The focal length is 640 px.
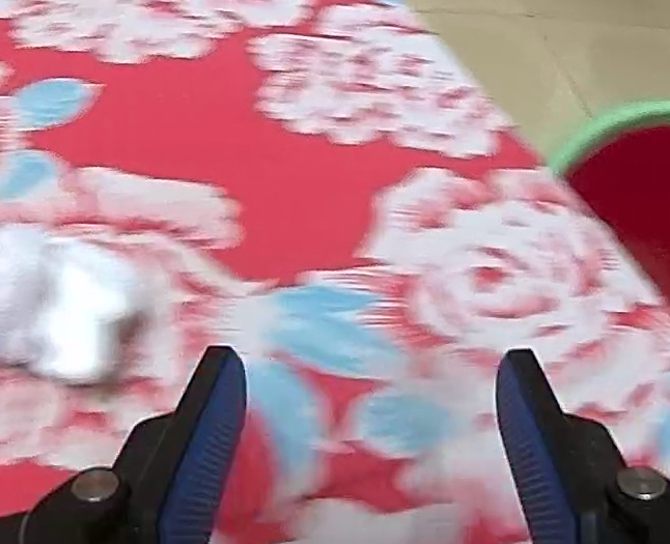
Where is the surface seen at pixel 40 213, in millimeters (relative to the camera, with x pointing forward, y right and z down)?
(222, -111, -19)

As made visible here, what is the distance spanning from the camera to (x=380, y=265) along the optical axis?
8.73 inches

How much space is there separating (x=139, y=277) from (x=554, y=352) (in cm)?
14.3

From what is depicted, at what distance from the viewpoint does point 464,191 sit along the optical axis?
24.5 centimetres

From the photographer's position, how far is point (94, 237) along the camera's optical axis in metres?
0.218

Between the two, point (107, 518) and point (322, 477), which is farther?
point (322, 477)

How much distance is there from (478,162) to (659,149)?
0.154 metres

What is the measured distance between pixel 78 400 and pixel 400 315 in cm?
10.8

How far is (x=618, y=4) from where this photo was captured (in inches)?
53.63

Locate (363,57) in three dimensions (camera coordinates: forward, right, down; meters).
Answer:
(0.285, 0.013, -0.100)

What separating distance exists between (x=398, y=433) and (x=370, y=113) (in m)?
0.138

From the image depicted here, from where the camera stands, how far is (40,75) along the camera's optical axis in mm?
262

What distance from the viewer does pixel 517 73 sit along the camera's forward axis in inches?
45.66

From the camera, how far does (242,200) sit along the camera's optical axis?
9.16 inches

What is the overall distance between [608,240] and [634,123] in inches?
4.75

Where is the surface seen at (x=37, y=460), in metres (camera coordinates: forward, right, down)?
(0.174, -0.090, 0.059)

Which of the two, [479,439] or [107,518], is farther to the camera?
[479,439]

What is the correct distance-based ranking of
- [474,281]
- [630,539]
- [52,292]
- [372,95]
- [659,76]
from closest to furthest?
[630,539] → [52,292] → [474,281] → [372,95] → [659,76]

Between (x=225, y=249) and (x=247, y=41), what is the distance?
119 millimetres

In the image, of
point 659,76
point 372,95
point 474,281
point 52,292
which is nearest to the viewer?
point 52,292

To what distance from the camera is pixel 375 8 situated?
0.308m

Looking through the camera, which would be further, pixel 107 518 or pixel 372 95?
pixel 372 95

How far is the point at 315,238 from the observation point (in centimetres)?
22.6
